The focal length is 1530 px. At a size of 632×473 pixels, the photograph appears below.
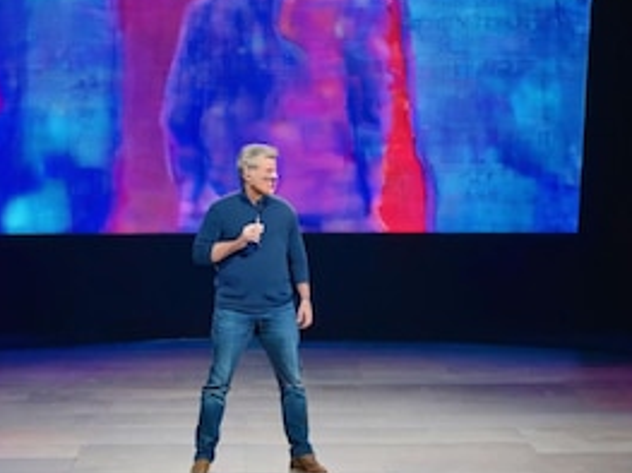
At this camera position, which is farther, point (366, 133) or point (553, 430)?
point (366, 133)

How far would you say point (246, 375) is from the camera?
941 cm

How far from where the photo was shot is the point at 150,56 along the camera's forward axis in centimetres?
1048

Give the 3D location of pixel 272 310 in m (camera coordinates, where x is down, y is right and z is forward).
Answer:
(0.32, -0.19, 6.58)

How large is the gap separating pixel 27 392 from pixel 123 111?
2473 mm

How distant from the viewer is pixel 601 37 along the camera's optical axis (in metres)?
11.0

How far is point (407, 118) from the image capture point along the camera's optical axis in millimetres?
10550

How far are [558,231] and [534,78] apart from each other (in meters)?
1.08

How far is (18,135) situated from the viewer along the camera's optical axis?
10444mm

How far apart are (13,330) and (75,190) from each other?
1.37 metres

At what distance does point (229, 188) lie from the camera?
10515 millimetres

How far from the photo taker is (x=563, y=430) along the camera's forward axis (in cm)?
782

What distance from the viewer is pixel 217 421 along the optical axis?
21.8 ft

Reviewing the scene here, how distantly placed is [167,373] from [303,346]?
1449 mm

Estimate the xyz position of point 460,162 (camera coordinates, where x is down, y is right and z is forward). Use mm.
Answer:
(-513, 991, 10614)

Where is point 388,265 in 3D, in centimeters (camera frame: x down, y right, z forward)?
(21, 53, 1134)

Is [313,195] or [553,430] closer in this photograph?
[553,430]

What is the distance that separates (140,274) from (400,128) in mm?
2221

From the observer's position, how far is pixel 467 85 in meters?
10.5

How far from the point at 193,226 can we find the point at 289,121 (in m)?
0.99
